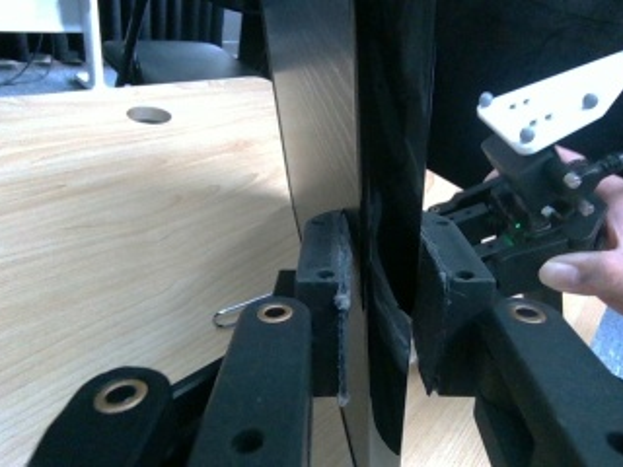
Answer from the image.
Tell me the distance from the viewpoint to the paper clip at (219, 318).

Depth: 294 mm.

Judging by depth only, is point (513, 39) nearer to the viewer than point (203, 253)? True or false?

False.

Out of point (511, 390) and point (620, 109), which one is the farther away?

Point (620, 109), it's more distant.

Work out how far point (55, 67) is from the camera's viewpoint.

I'd say 1935 mm.

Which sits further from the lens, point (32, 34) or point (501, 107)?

It would be point (32, 34).

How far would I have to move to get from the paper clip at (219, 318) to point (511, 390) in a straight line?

It's about 253 mm.

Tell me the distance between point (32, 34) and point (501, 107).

Best guess: 2207 mm.

